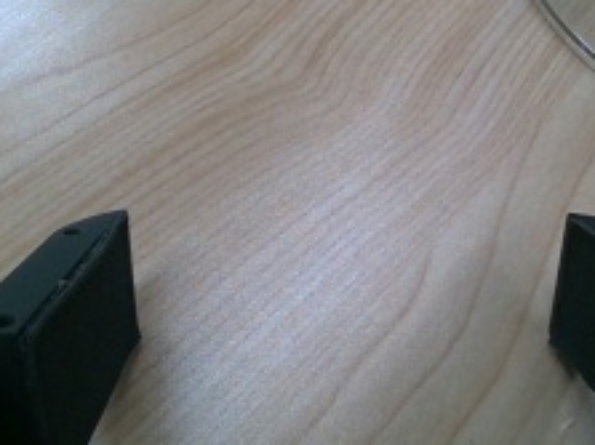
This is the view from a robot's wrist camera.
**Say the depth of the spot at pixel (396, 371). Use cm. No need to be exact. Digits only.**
10

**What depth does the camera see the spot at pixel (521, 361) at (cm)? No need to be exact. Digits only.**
10

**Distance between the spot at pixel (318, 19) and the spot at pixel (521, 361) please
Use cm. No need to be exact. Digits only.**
9

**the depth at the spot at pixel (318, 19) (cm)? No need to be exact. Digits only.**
14

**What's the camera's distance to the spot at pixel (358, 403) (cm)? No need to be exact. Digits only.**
10

